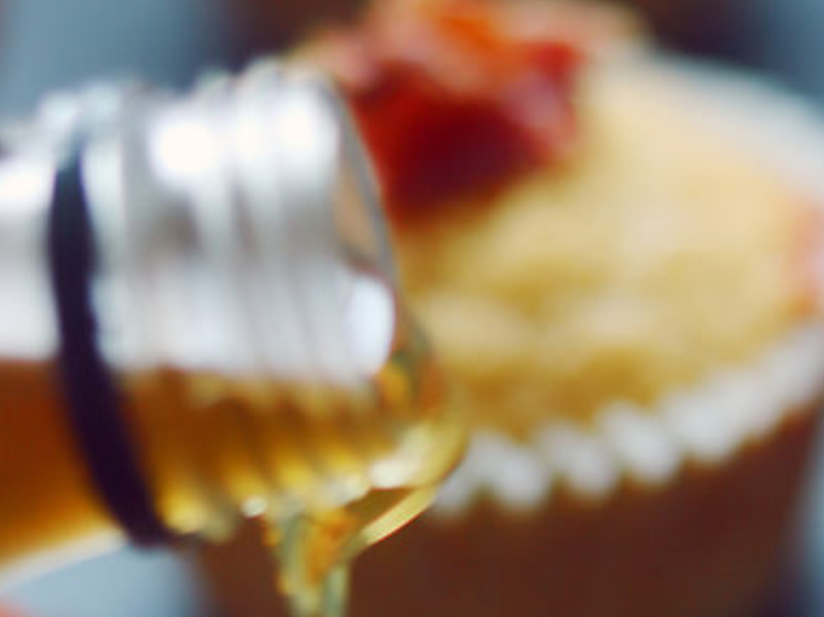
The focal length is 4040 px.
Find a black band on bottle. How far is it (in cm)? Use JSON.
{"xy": [93, 368], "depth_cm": 25.1}
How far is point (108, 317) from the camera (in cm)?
25.1
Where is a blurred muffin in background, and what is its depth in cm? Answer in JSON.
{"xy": [590, 336], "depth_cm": 36.1}
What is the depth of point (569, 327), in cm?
36.2
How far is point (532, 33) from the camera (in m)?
0.38
